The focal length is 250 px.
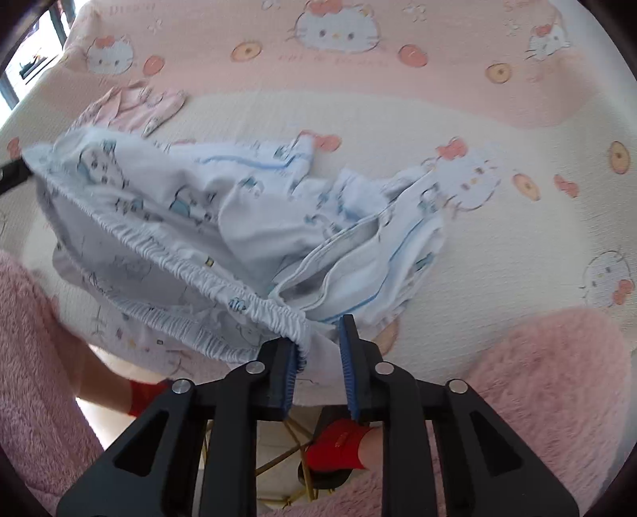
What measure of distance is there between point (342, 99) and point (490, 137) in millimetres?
283

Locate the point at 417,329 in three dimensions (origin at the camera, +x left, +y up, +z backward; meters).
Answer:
(-0.094, -0.063, -0.211)

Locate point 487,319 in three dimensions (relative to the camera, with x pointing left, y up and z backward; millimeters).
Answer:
(-182, -62, -210)

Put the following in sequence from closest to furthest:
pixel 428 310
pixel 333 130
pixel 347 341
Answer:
pixel 347 341 → pixel 428 310 → pixel 333 130

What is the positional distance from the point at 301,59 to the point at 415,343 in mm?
574

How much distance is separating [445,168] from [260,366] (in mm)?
334

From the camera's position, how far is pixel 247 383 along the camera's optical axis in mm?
70

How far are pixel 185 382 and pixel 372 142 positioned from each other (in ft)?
1.099

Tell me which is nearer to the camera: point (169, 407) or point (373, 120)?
point (169, 407)

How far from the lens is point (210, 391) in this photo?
7.1 cm

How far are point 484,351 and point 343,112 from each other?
375mm

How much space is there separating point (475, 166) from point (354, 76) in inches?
11.40

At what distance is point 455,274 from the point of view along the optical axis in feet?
0.757

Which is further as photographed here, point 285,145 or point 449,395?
point 285,145

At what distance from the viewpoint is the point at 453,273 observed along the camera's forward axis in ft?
0.758

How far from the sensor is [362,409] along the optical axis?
0.063 m

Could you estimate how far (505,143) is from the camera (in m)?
0.326

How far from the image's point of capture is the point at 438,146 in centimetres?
30.6

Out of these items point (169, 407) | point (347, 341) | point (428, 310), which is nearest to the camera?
point (169, 407)

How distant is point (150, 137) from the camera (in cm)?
31.3

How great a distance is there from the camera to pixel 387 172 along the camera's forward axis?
0.283 metres

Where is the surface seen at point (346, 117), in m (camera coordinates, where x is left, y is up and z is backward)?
(-0.044, 0.219, -0.323)
